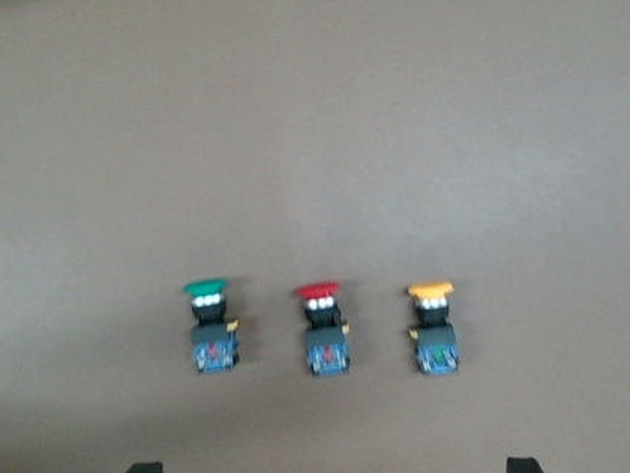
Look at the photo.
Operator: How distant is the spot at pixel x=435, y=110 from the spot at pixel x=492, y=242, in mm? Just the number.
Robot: 129
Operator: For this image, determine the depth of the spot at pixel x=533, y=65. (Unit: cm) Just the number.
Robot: 50.8
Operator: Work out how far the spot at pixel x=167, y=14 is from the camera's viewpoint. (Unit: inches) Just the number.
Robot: 21.4
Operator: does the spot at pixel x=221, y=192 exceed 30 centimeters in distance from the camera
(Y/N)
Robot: Y
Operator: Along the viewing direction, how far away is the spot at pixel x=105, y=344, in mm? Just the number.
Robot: 546
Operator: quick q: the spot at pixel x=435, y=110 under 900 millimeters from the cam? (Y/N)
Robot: Y
